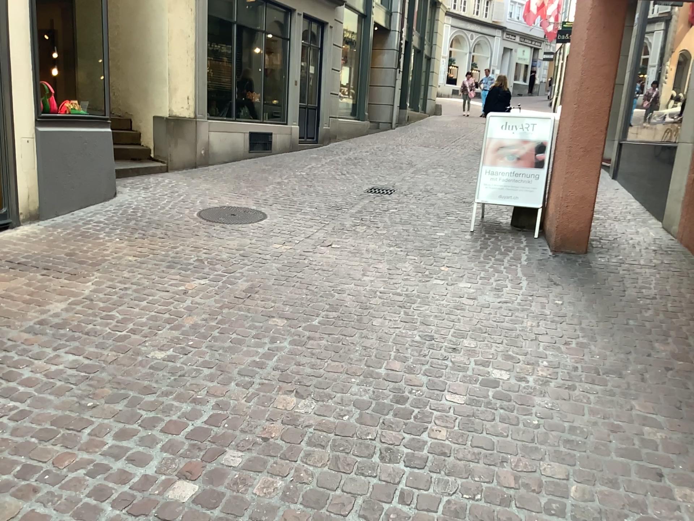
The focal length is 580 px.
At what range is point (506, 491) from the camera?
2.12 m

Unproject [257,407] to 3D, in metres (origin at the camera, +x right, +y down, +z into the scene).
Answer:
(-0.38, 0.66, 2.61)

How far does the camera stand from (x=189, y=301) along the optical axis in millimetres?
3783

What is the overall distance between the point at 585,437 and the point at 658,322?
1521 millimetres

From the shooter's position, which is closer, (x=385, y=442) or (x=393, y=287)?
(x=385, y=442)

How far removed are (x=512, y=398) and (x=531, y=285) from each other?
65.4 inches

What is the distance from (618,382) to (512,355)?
0.53 meters

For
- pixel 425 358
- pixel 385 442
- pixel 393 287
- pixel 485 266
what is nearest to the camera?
pixel 385 442

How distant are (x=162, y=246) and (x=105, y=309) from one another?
4.35ft

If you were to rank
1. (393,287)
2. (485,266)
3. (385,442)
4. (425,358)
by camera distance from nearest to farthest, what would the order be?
1. (385,442)
2. (425,358)
3. (393,287)
4. (485,266)

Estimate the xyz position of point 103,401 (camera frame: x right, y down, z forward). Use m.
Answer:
(-1.08, 0.64, 2.62)

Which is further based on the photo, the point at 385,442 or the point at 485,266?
the point at 485,266

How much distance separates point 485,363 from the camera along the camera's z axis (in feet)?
10.1

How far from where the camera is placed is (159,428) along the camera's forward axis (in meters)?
2.44

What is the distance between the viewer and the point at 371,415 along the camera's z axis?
2.57 m

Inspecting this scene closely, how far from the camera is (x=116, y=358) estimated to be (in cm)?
302

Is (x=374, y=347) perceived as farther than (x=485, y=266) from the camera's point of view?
No

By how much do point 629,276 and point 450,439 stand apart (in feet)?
8.91

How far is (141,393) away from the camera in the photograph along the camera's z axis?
2.70 m

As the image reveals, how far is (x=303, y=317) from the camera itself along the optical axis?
11.8 feet

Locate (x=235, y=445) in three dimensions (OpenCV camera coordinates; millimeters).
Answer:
(-428, 747, 2342)

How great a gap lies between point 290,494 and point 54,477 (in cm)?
88

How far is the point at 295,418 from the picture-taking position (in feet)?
8.32
